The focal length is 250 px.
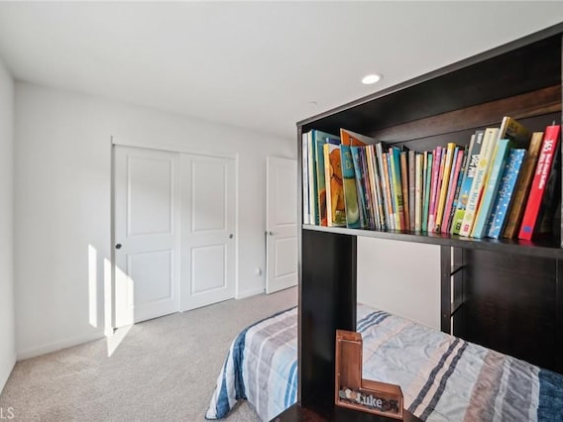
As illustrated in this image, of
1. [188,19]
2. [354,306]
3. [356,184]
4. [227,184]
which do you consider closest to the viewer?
[356,184]

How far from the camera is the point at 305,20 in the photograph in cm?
151

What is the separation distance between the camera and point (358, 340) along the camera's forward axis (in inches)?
31.7

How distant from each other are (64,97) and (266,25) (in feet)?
6.83

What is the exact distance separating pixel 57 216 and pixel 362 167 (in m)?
2.75

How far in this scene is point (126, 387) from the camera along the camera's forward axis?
1.77 metres

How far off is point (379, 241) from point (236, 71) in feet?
7.90

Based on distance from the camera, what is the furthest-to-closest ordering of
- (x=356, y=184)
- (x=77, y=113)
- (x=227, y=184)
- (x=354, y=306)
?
(x=227, y=184), (x=77, y=113), (x=354, y=306), (x=356, y=184)

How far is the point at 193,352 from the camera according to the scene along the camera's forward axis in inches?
87.9

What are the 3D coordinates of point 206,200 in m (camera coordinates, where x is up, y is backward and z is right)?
(0.14, -3.23, -0.99)

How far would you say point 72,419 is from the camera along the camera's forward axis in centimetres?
150

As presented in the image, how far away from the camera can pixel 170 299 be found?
9.74 ft

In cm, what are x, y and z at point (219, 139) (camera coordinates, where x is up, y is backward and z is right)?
(96, -330, -84)

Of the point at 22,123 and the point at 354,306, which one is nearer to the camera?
the point at 354,306

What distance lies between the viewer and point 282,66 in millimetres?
2002

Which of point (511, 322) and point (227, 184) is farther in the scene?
point (227, 184)

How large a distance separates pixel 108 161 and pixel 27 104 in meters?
0.75

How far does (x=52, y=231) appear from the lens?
2201mm

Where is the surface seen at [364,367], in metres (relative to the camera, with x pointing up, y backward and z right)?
(-0.79, -1.29, 0.41)

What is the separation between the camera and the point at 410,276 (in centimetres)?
283

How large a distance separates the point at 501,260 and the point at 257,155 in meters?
2.90

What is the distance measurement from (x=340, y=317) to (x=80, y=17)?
2.14m

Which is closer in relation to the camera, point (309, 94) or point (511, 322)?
point (511, 322)
